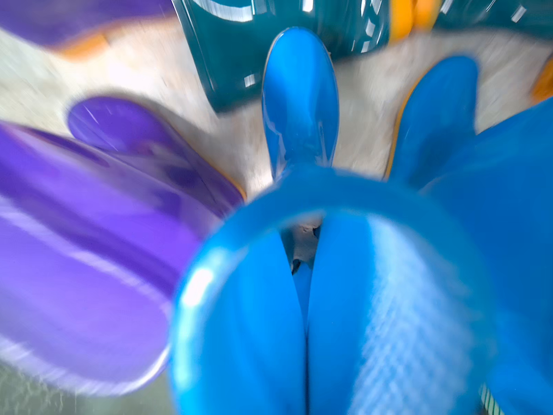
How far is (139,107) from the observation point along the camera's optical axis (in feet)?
1.029

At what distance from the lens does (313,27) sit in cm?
26.9

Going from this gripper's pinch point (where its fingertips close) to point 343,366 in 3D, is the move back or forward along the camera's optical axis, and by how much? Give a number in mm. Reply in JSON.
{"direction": "back", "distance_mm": 31}

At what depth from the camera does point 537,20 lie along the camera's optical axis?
232 millimetres

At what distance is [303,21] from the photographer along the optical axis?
26.5cm

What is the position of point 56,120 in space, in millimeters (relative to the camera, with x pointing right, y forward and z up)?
(-297, 355, 111)

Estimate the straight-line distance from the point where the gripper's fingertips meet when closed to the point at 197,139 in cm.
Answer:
31.6

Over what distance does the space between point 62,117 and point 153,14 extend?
0.184 metres

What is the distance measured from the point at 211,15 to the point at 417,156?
292 mm

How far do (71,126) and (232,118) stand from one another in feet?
0.627

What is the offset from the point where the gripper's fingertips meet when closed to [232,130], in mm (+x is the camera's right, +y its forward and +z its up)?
(-73, 250, 153)

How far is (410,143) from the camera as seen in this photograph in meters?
0.293

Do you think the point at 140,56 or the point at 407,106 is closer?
the point at 407,106

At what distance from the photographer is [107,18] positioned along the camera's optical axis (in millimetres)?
290

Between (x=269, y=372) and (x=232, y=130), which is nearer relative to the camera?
(x=269, y=372)

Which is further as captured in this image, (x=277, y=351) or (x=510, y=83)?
(x=510, y=83)

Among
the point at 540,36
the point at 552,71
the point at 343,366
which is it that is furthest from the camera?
the point at 552,71

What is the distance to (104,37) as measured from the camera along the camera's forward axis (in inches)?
12.66

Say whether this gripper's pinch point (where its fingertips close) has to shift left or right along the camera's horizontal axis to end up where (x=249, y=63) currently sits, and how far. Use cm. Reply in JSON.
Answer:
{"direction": "left", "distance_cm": 4.3}

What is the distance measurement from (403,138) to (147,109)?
33.9 cm

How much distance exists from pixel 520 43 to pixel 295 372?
19.75 inches

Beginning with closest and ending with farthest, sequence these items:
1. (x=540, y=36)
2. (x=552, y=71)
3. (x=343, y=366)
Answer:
(x=343, y=366)
(x=540, y=36)
(x=552, y=71)

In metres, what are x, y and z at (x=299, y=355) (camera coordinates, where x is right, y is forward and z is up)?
(0.008, 0.078, -0.046)

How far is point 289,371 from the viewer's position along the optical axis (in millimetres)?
72

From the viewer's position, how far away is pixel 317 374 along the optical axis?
0.071m

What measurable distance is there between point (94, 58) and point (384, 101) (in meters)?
0.403

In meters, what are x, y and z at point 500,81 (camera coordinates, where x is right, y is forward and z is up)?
(0.337, 0.309, 0.177)
